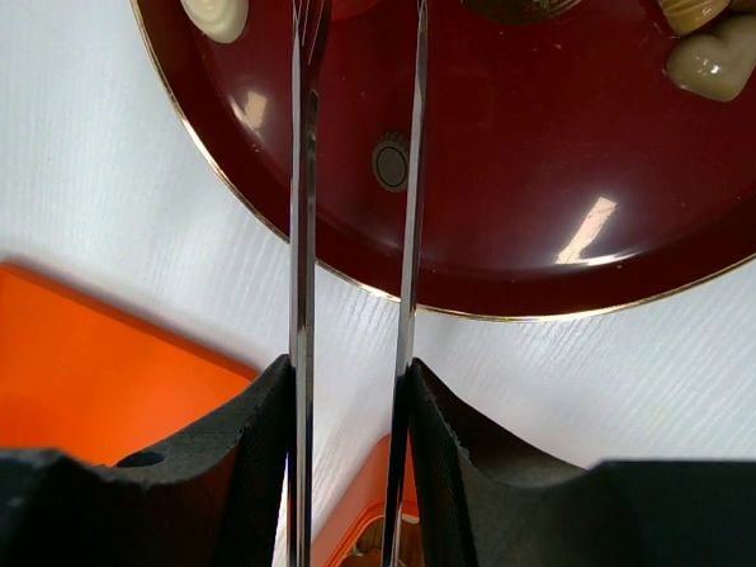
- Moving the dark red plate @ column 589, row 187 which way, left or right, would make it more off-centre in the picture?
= right
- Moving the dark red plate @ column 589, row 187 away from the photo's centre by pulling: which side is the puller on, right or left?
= right
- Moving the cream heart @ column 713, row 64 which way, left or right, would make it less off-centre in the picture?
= left
